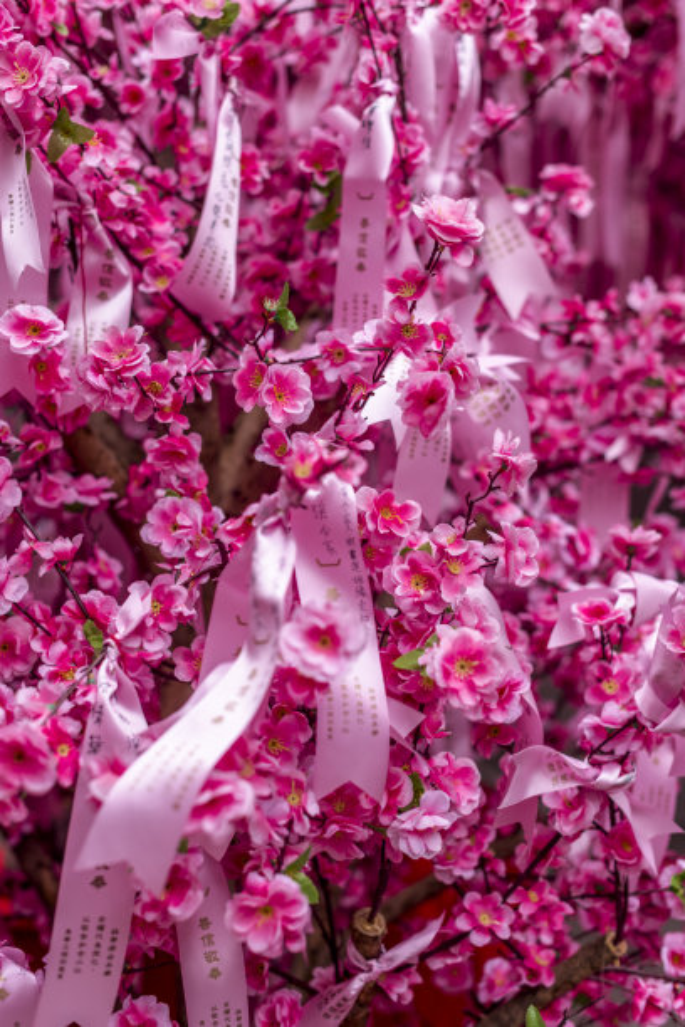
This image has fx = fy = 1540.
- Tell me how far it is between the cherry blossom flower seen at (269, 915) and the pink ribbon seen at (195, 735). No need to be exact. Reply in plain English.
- roughly 9 cm
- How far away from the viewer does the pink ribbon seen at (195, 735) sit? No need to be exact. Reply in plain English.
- 67 cm or so.
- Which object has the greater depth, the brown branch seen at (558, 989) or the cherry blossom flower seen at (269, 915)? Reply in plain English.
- The brown branch is further away.
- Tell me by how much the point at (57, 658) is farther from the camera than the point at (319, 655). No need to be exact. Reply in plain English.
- Just about 11 cm.
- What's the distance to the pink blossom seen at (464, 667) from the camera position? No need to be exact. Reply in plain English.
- Estimated at 73 cm.
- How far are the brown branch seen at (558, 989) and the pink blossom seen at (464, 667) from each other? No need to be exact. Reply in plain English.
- It comes to 26 cm.
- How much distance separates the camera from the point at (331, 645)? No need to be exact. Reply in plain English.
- Somewhere near 67 cm.
